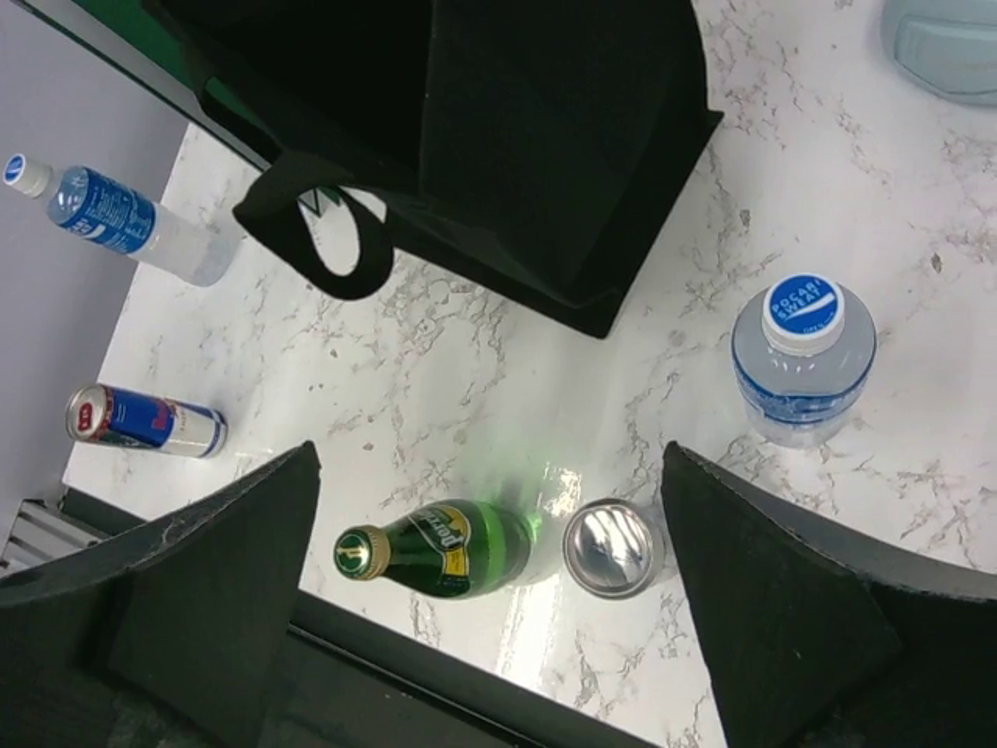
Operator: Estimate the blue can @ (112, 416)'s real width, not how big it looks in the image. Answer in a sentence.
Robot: The real width of the blue can @ (112, 416) is roughly 4.7 cm.
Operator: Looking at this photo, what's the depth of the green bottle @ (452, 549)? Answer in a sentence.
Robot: The estimated depth of the green bottle @ (452, 549) from the camera is 37.2 cm.
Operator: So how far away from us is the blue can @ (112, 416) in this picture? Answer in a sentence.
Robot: The distance from the camera to the blue can @ (112, 416) is 51.9 cm.
